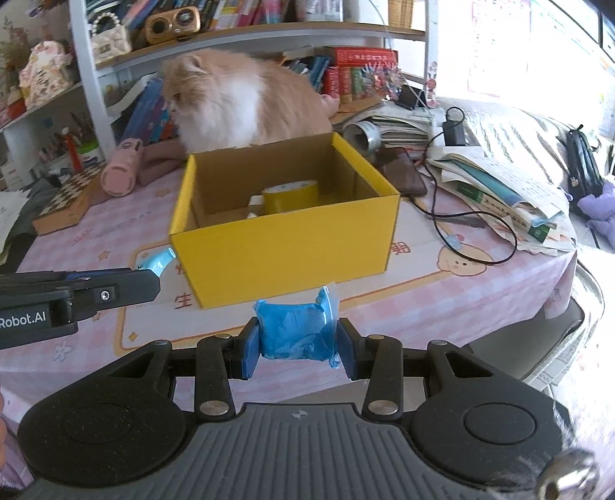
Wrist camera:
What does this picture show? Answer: A black gripper holds a shiny blue packet in front of a cluttered table, where an orange and white cat sits behind an open yellow box.
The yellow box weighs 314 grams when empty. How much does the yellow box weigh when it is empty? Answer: The yellow box weighs 314 grams when empty.
Find the distance between the point at [512, 270] and the camera. (Unit: inches) Answer: 13.8 inches.
Verify: the point at [138, 189] has smaller depth from the camera than the crinkly blue packet at [296, 330]. Answer: No.
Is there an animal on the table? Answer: Yes, there is a fluffy cat on the table.
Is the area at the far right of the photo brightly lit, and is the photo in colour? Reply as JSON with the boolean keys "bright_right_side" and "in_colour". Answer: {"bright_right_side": true, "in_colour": true}
